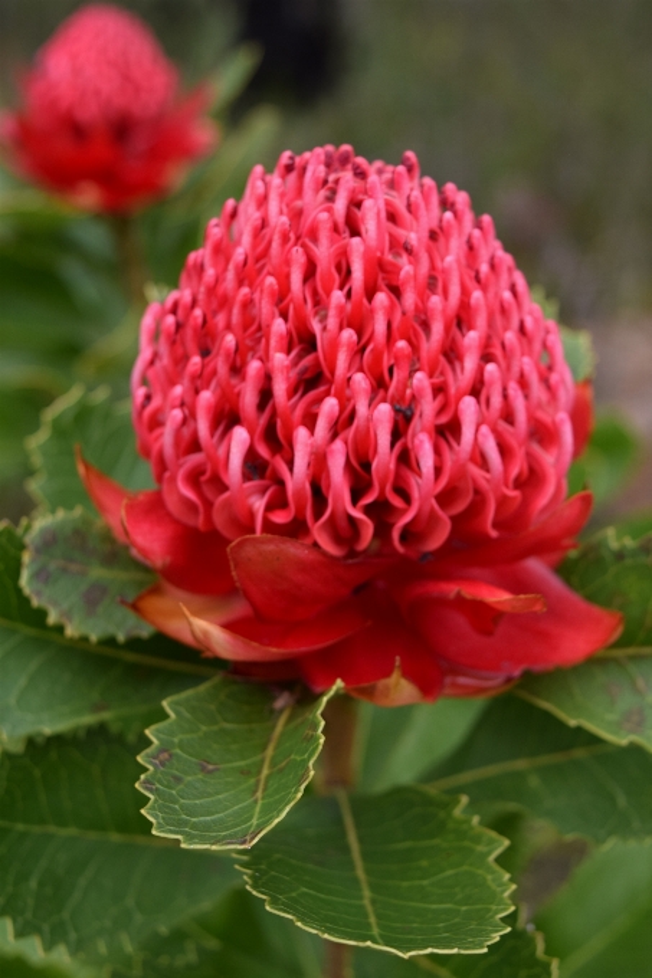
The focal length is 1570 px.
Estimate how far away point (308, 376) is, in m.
0.313
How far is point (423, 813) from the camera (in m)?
0.332
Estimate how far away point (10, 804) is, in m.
0.348
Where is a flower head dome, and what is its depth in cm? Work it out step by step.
Location: (356, 445)
Endpoints: (282, 156), (420, 699)
Span in pixels = sqrt((420 - 282)^2 + (699 - 156)^2) = 560 px
Physical span: about 11.3 cm
Depth = focal length * physical span / span in pixels = 1570 * 11.3 / 560 = 31.7 cm
